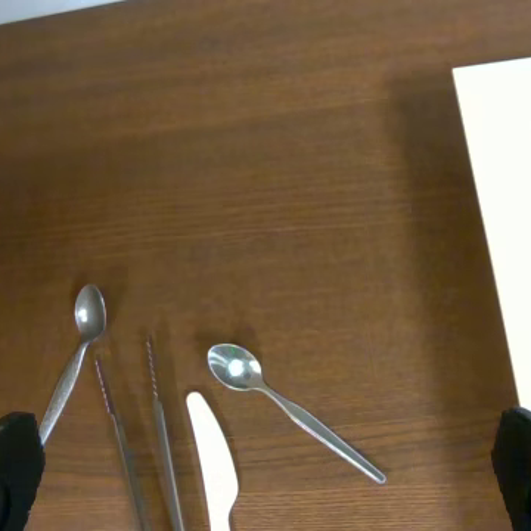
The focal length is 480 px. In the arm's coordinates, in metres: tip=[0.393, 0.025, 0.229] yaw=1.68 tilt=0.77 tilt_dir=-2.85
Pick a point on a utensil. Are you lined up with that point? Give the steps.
Utensil: pixel (232, 362)
Spot straight below the gripper: (330, 421)
Gap right in the picture ≈ -0.066 m
Gap up in the picture ≈ 0.039 m
Picture right, in the arm's axes = (cos(yaw), sin(yaw)) = (cos(1.68), sin(1.68)) = (-0.109, 0.994)
Picture up, in the arm's axes = (-sin(yaw), cos(yaw)) = (-0.994, -0.109)
Move = gap right * picture right + gap up * picture up = -0.066 * (-0.109, 0.994) + 0.039 * (-0.994, -0.109) = (-0.032, -0.070) m
New position = tip + move = (0.393, 0.025) + (-0.032, -0.070) = (0.361, -0.045) m
Distance to move = sqrt((-0.032)^2 + (-0.070)^2) = 0.077 m
Lined up (within 0.02 m)? 0.077 >= 0.02, so no
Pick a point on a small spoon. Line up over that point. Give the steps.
Small spoon: pixel (87, 307)
Spot straight below the gripper: (330, 421)
Gap right in the picture ≈ -0.175 m
Gap up in the picture ≈ 0.079 m
Picture right, in the arm's axes = (cos(yaw), sin(yaw)) = (cos(1.68), sin(1.68)) = (-0.109, 0.994)
Picture up, in the arm's axes = (-sin(yaw), cos(yaw)) = (-0.994, -0.109)
Move = gap right * picture right + gap up * picture up = -0.175 * (-0.109, 0.994) + 0.079 * (-0.994, -0.109) = (-0.059, -0.183) m
New position = tip + move = (0.393, 0.025) + (-0.059, -0.183) = (0.334, -0.158) m
Distance to move = sqrt((-0.059)^2 + (-0.183)^2) = 0.192 m
Lined up before moving (within 0.02 m)? 0.192 >= 0.02, so no
